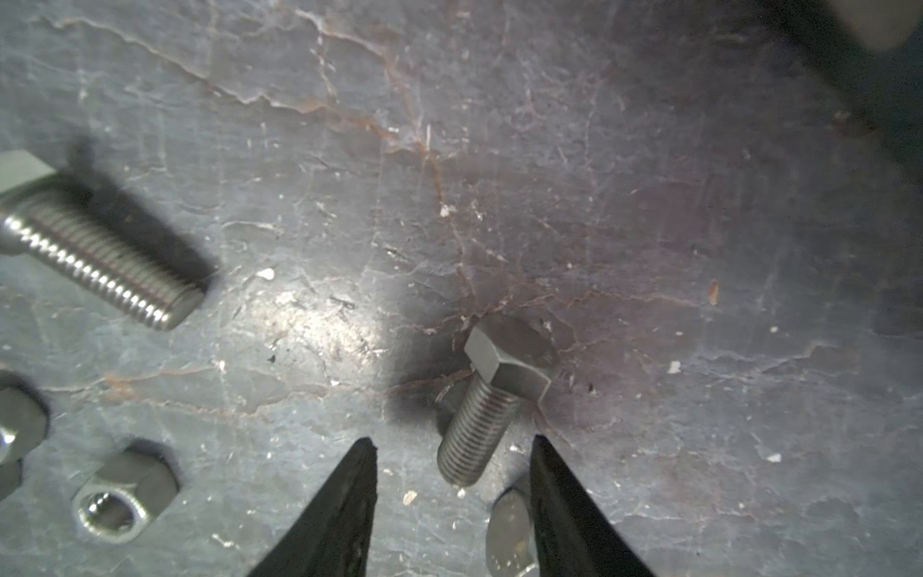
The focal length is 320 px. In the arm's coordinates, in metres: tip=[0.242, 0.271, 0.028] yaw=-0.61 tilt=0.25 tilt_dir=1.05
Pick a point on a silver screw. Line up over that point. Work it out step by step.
Silver screw: at (491, 399)
Where the gripper would land: (450, 449)
Offset right in the image ≈ 0.012 m
Offset up in the image ≈ 0.019 m
Image right, in the arm's axes = (cos(yaw), sin(yaw)) = (cos(-0.61), sin(-0.61)) = (0.820, -0.573)
Image up, in the arm's axes = (-sin(yaw), cos(yaw)) = (0.573, 0.820)
Move = offset right · image right + offset up · image up = 0.012 · (0.820, -0.573) + 0.019 · (0.573, 0.820) = (0.021, 0.009) m
Goal = tip + move = (0.242, 0.271) + (0.021, 0.009) = (0.263, 0.280) m
Length of the move = √(0.021² + 0.009²) = 0.023 m
Lined up to begin with (within 0.02 m)? 0.023 ≥ 0.02, so no
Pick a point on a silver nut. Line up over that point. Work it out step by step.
Silver nut: at (124, 492)
Where the gripper would land: (450, 449)
Offset right in the image ≈ -0.104 m
Offset up in the image ≈ -0.018 m
Image right, in the arm's axes = (cos(yaw), sin(yaw)) = (cos(-0.61), sin(-0.61)) = (0.820, -0.573)
Image up, in the arm's axes = (-sin(yaw), cos(yaw)) = (0.573, 0.820)
Move = offset right · image right + offset up · image up = -0.104 · (0.820, -0.573) + (-0.018) · (0.573, 0.820) = (-0.096, 0.045) m
Goal = tip + move = (0.242, 0.271) + (-0.096, 0.045) = (0.146, 0.316) m
Length of the move = √((-0.096)² + 0.045²) = 0.106 m
Lined up to begin with (within 0.02 m)? 0.106 ≥ 0.02, so no
